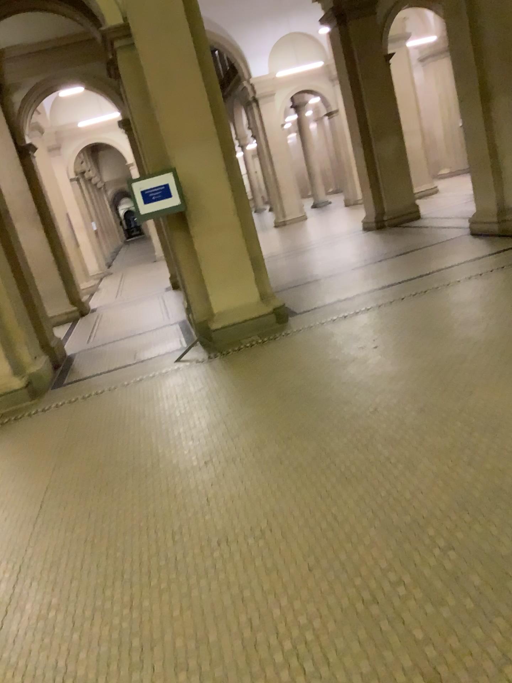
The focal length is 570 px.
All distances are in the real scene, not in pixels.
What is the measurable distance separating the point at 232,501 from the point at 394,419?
3.44 feet

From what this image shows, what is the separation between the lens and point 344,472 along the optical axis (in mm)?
2785

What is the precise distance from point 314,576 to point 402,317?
325cm

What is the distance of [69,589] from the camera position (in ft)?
7.97

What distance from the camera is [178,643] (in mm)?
1972

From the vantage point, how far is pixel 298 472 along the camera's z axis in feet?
9.53

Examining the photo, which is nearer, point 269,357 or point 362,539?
point 362,539

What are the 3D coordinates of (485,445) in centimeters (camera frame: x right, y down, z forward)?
(109, 53, 267)

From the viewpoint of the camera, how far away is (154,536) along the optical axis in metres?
2.66

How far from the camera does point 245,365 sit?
4918 millimetres

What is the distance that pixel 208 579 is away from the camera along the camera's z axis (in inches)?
89.1

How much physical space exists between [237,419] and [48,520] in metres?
1.32

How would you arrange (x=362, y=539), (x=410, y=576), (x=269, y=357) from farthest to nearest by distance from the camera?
(x=269, y=357), (x=362, y=539), (x=410, y=576)

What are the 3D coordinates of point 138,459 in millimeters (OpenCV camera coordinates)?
(-735, 791, 3586)

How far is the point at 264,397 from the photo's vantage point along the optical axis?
13.4 ft

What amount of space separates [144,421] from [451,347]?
230cm

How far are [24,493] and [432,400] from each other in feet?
8.32

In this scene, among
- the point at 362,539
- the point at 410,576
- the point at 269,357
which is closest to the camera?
the point at 410,576

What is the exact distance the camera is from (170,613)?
212cm

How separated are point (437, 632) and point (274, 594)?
1.95 feet

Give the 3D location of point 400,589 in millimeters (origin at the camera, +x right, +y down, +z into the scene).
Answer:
(498, 876, 1940)
